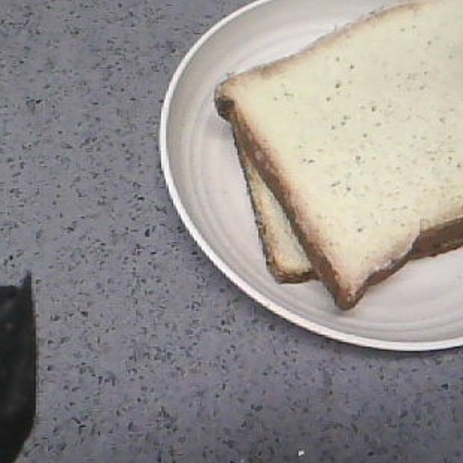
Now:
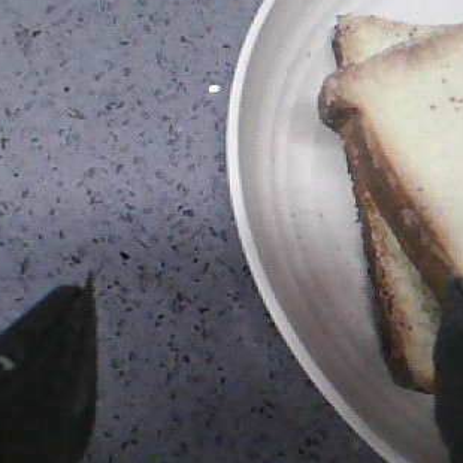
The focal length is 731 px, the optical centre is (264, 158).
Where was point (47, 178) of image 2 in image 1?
[50, 184]
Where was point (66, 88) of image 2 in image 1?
[59, 132]
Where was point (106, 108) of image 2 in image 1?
[86, 141]
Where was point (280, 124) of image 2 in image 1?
[195, 140]
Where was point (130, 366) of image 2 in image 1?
[107, 285]
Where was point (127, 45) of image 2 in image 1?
[97, 104]
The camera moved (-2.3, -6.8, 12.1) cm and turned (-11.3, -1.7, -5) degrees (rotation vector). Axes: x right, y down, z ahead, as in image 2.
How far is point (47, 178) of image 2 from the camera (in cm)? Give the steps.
In image 1: (50, 184)
Lens distortion: small
Corrected for the turn = (50, 184) rotated by (11.3, 1.7, 5) degrees = (75, 21)
Disparity in y = 21 - 178 = -157 px
Pixels from centre = 21 - 158 = -137 px
Depth = (focal length * move down - pixels from centre * move ahead) / disparity = (731 * (-6.8) - (-137) * 12.1) / (-157) = (-4970.8 - (-1657.7)) / (-157) = -3313.1 / (-157) = 21.1 cm
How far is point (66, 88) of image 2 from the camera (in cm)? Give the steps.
In image 1: (59, 132)
Lens distortion: small
Corrected for the turn = (59, 132) rotated by (11.3, 1.7, 5) degrees = (86, -32)
Disparity in y = -32 - 88 = -120 px
Pixels from centre = -32 - 158 = -190 px
Depth = (focal length * move down - pixels from centre * move ahead) / disparity = (731 * (-6.8) - (-190) * 12.1) / (-120) = (-4970.8 - (-2299)) / (-120) = -2671.8 / (-120) = 22.3 cm
